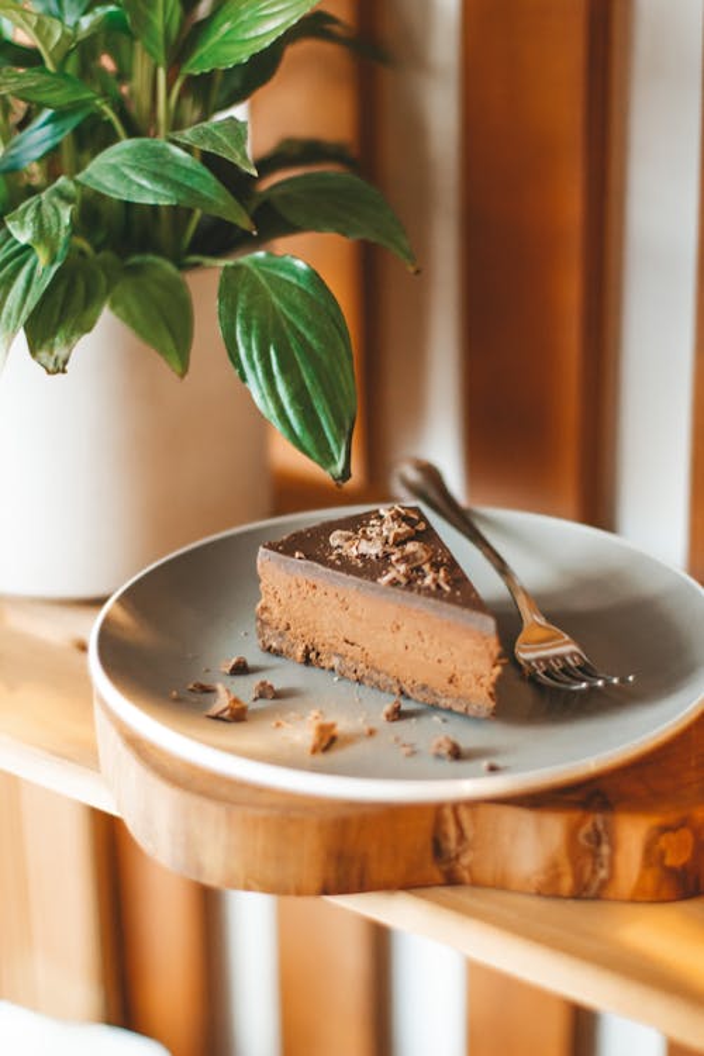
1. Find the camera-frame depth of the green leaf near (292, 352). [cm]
71.4 centimetres
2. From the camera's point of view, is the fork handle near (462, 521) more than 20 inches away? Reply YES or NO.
YES
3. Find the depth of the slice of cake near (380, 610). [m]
0.706 metres
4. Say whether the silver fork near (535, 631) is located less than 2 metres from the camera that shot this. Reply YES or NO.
YES
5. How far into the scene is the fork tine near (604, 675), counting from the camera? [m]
0.694 metres
